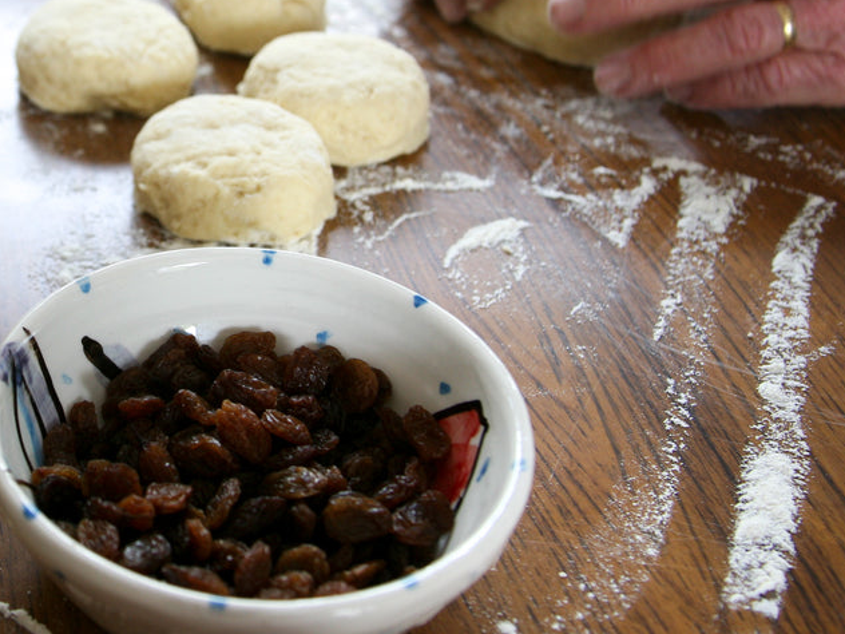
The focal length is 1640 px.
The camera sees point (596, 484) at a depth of 44.5 centimeters.
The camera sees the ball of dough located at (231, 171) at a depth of 52.9 centimeters.
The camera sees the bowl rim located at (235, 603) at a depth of 35.2 centimeters.
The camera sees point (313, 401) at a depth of 41.9 centimeters.
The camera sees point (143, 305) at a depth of 43.9 centimeters.
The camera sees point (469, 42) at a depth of 66.5 centimeters.
